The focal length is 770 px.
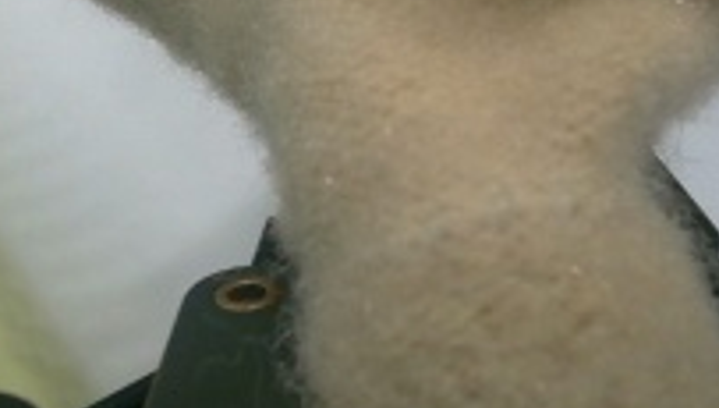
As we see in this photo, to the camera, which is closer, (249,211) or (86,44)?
(249,211)

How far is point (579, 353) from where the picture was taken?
0.204 feet

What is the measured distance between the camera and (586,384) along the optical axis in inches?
2.41

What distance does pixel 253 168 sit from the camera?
269mm

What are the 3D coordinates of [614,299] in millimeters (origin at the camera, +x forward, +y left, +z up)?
(64, -22, -8)

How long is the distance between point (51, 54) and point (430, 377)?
26.8cm

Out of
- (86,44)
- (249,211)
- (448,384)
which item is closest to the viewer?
(448,384)

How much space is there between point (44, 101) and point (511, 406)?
261 millimetres

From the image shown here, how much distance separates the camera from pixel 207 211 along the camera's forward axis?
0.26 meters

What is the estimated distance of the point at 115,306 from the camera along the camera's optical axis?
0.827 feet

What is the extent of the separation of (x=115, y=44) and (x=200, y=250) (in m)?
0.09

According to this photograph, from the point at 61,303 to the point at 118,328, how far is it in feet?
0.07

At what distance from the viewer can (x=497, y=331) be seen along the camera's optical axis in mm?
63

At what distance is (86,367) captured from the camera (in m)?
0.24

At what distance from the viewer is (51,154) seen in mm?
275

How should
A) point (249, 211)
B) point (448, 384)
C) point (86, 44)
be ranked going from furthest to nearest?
point (86, 44) > point (249, 211) > point (448, 384)

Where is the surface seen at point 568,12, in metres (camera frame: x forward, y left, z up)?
(0.076, -0.021, 0.019)

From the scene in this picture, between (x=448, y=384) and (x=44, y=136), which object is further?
(x=44, y=136)

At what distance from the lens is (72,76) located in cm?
28.8

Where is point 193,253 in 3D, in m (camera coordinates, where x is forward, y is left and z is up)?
(0.258, 0.054, -0.016)

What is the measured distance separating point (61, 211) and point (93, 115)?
0.04 m

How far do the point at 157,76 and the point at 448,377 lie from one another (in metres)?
0.25
